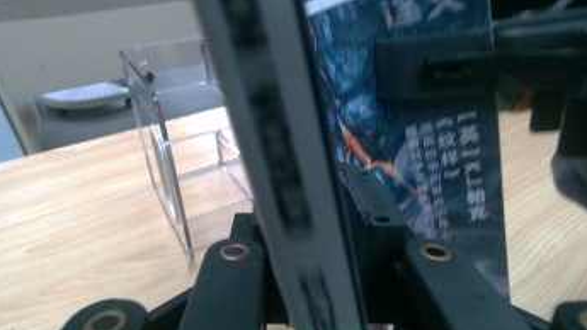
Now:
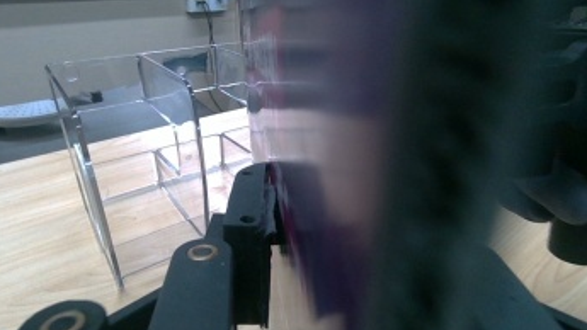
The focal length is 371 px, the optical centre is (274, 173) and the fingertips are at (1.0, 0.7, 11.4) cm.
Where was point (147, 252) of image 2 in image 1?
[212, 229]
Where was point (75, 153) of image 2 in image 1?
[149, 133]
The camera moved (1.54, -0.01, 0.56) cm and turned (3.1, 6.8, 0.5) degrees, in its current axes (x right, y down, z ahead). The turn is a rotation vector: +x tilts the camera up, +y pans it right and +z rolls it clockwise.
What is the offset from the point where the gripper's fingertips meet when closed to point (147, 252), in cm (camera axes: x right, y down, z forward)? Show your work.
Match in image 1: (212, 229)
Lens distortion: small, but the parallax is too slight for a reliable depth
Estimated depth ~ 32.0 cm
Right of the camera = (x - centre x) * depth / focal length = (147 - 274) * 32.0 / 371 = -11.0 cm
Down from the camera = (y - centre y) * depth / focal length = (252 - 173) * 32.0 / 371 = 6.8 cm
Offset = (right, down, depth) - fingertips = (-11.0, 6.8, 32.0) - (1.0, 0.7, 11.4) = (-12.0, 6.1, 20.6) cm
Between the fingers? no
